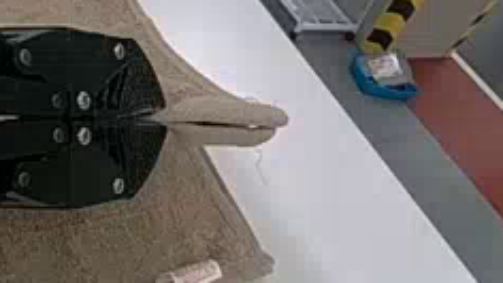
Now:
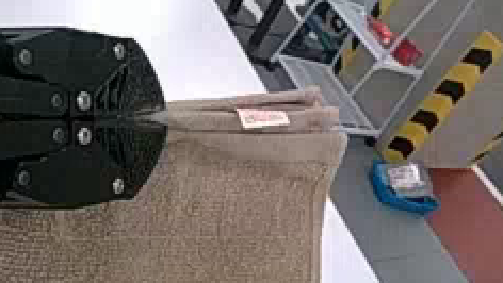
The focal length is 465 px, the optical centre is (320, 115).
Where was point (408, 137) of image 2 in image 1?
[385, 28]
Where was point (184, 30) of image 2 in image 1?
out of view
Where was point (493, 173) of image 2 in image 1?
[472, 59]
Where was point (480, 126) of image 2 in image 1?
[456, 11]
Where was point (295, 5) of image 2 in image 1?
out of view
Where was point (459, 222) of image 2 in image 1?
[440, 106]
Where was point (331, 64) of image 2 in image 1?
out of view
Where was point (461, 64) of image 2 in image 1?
out of view
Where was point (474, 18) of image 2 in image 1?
out of view
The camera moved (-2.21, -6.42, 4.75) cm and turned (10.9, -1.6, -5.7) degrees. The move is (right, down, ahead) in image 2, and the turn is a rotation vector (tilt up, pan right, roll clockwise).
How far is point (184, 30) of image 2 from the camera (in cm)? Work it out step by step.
In image 1: out of view, so can't triangulate
Depth ≈ 56.1 cm
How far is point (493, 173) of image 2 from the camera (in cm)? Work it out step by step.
In image 1: (472, 59)
Lens distortion: small
Corrected for the turn = (472, 59) rotated by (-10.9, 1.6, 5.7) degrees = (487, 164)
Parallax in y = 164 - 173 = -9 px, too small to triangulate
Depth ≈ 310.1 cm
